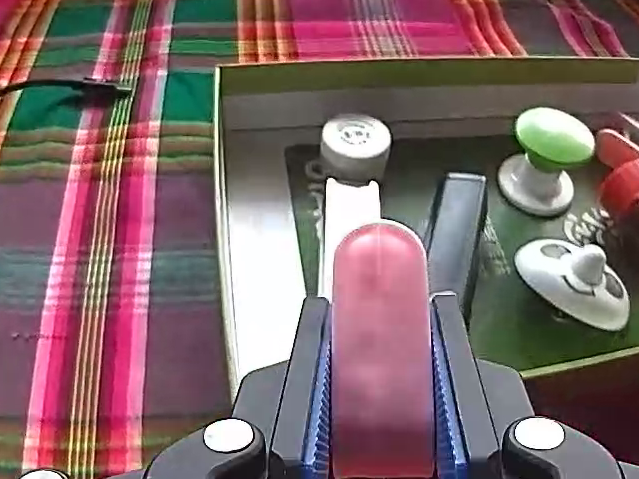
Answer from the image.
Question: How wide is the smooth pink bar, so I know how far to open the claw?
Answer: 1.7 centimeters.

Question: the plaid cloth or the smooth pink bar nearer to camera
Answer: The smooth pink bar.

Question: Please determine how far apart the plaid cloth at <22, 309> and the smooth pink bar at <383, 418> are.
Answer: 15.3 centimeters.

